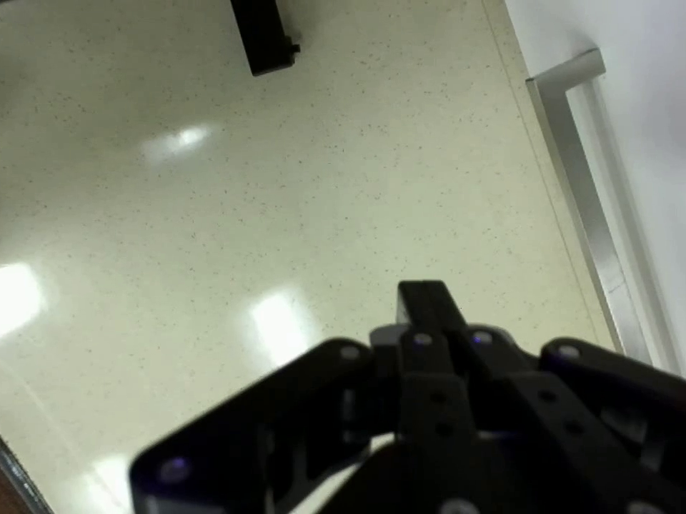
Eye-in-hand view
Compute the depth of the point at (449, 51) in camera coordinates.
That's 93.8 centimetres.
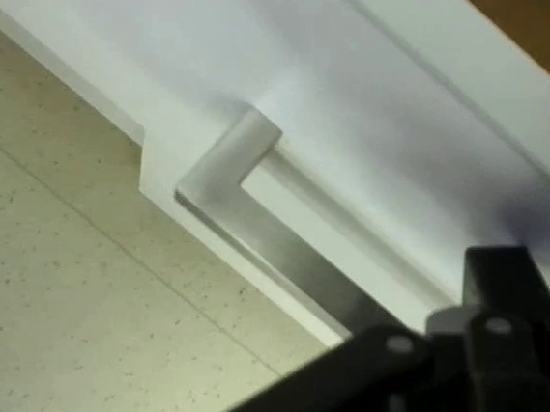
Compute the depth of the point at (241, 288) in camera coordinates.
That's 94.8 centimetres.
